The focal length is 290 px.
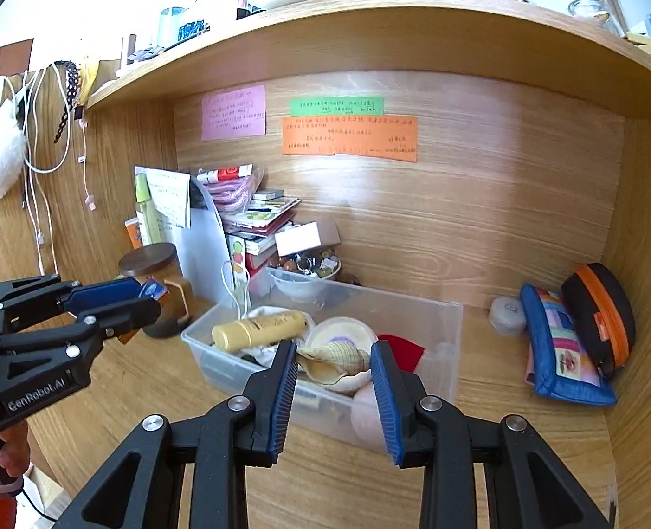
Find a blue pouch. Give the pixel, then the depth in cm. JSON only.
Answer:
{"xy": [563, 348], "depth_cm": 22.2}

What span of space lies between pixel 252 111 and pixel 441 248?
37.2cm

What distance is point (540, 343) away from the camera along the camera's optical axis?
250mm

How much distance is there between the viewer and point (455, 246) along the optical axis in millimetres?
388

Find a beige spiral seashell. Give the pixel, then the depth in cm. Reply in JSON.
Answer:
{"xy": [333, 361], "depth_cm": 11.7}

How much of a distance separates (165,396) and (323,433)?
18.4 cm

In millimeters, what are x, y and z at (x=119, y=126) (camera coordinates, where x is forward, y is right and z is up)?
(367, -362, 249)

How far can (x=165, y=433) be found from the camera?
5.9cm

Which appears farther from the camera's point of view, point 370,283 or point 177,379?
point 370,283

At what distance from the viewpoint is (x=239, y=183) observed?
1.328 ft

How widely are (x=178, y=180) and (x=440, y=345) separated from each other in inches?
15.06

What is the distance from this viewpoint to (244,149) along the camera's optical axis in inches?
17.96

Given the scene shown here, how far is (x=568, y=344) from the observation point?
0.225m

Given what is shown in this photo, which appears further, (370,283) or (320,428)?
(370,283)

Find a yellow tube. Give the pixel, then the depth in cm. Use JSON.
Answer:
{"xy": [259, 329], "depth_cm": 27.5}

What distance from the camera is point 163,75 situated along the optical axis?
9.43 inches

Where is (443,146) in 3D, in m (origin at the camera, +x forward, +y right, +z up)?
(0.339, 0.156, 0.160)

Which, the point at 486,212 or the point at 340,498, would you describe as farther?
the point at 486,212

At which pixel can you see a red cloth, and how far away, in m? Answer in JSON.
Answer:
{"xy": [402, 348], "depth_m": 0.284}

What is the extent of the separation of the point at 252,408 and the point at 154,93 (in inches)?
18.88

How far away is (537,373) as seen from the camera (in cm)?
22.6

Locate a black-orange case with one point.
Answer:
(602, 317)
